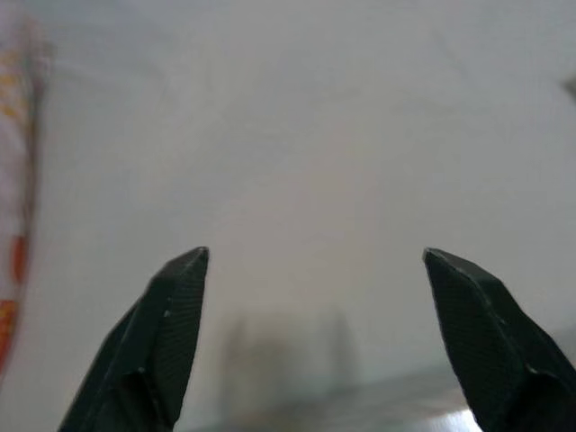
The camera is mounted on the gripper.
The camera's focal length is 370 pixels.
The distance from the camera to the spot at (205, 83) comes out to 46 cm.
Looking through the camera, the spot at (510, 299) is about 8 cm away.
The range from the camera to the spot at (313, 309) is 30 cm.
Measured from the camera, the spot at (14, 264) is 38 cm away.
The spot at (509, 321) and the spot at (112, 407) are 8 cm apart.
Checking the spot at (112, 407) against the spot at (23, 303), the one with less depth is the spot at (112, 407).
